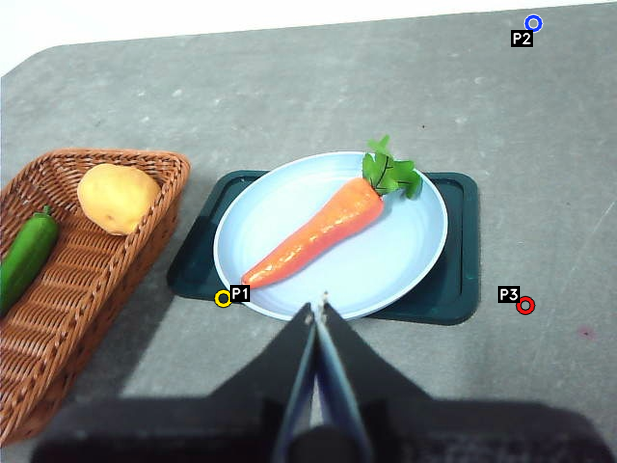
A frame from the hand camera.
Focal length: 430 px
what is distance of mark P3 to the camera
31.9 cm

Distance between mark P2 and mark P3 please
45.7 cm

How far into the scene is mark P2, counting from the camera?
59.4 cm

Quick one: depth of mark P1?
36.7 cm

